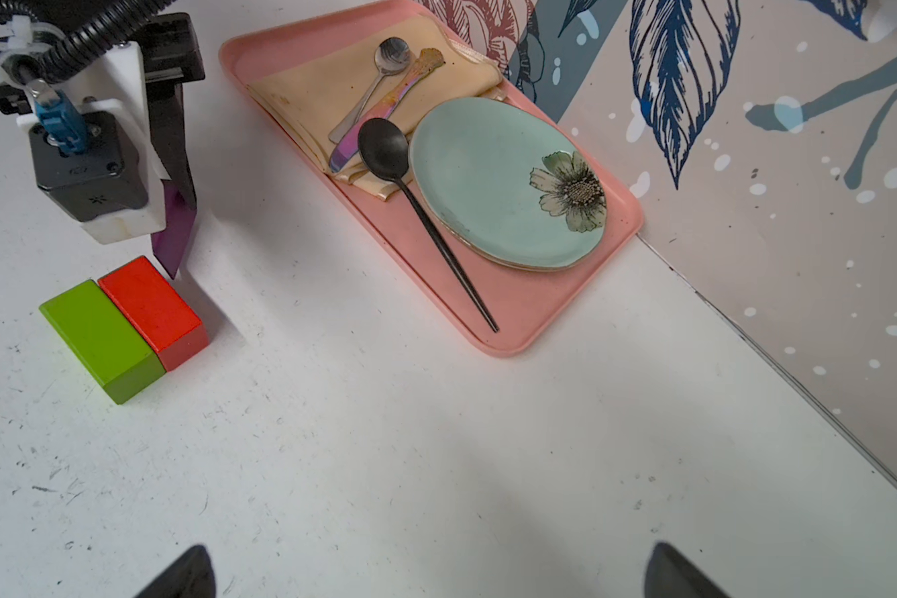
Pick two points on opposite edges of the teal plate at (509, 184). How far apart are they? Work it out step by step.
Physical size: about 19.3 cm
Opposite edges: (425, 116), (590, 251)
Apparent size = sqrt((590 - 425)^2 + (251 - 116)^2) = 213 px
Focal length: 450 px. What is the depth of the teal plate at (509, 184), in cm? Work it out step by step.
Depth = focal length * physical size / apparent size = 450 * 19.3 / 213 = 40.8 cm
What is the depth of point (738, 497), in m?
0.356
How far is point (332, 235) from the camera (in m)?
0.366
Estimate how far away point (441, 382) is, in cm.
33.1
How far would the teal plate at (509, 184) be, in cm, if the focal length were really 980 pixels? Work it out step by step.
Depth = focal length * physical size / apparent size = 980 * 19.3 / 213 = 88.8 cm
